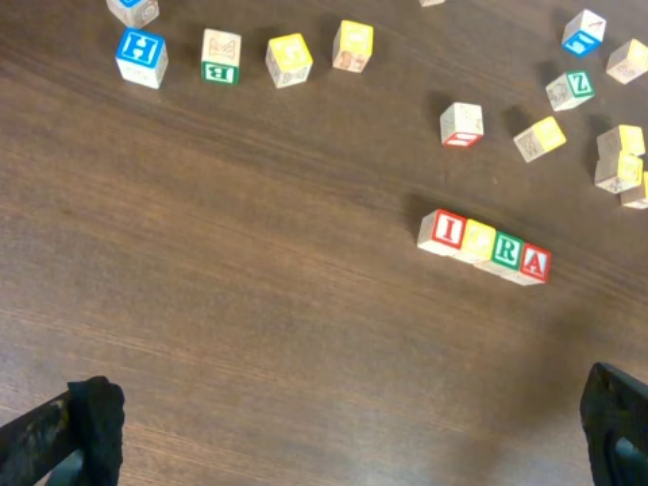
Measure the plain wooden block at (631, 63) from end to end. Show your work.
True size ~ 4.1 cm
Edge pixels: (617, 49), (642, 74)
Apparent size = sqrt((642 - 617)**2 + (74 - 49)**2) = 35 px
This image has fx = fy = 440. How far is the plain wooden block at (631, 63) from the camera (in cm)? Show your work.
Distance from the camera = focal length * true size / apparent size = 440 * 4.1 / 35 = 51.5 cm
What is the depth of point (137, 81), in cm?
36.6
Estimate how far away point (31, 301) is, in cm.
31.8
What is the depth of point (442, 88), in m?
0.453
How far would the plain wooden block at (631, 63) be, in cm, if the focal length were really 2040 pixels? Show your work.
Distance from the camera = focal length * true size / apparent size = 2040 * 4.1 / 35 = 239.0 cm
